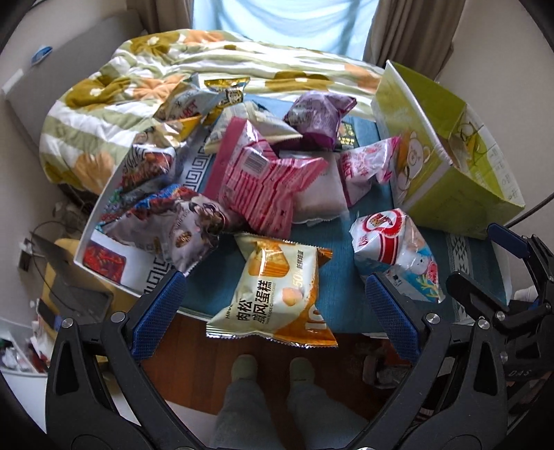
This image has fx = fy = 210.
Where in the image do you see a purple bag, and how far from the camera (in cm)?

x=319, y=118, 27cm

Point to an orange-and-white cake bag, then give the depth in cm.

x=274, y=294, 16cm

